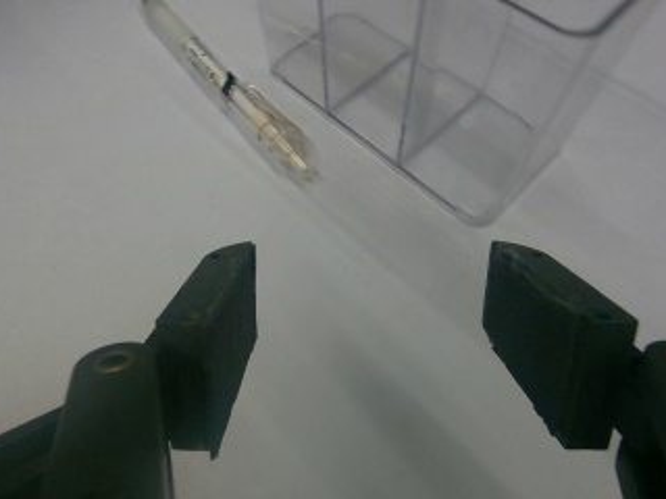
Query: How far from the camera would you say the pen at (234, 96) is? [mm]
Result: 196 mm.
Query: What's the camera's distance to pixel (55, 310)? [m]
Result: 0.163 m from the camera.
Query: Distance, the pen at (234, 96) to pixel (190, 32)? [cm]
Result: 4.9 cm or so.
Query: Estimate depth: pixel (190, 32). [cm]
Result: 21.4 cm or so.
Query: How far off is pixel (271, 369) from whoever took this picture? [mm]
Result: About 152 mm from the camera.
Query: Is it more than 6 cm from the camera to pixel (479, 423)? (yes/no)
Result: Yes
